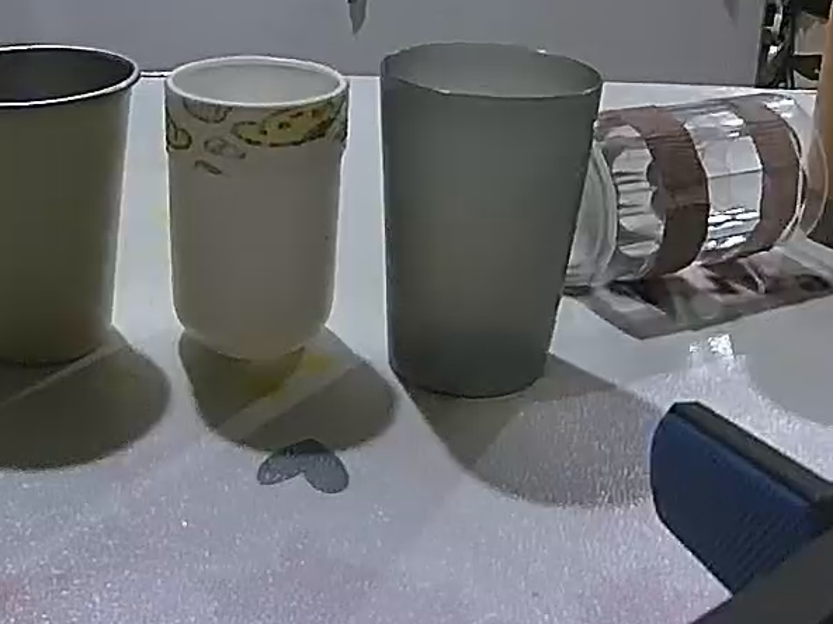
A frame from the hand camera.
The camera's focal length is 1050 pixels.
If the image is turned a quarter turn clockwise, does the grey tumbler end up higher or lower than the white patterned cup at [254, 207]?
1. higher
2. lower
2.
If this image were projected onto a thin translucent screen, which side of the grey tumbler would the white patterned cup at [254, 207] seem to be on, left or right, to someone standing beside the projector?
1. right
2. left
2.
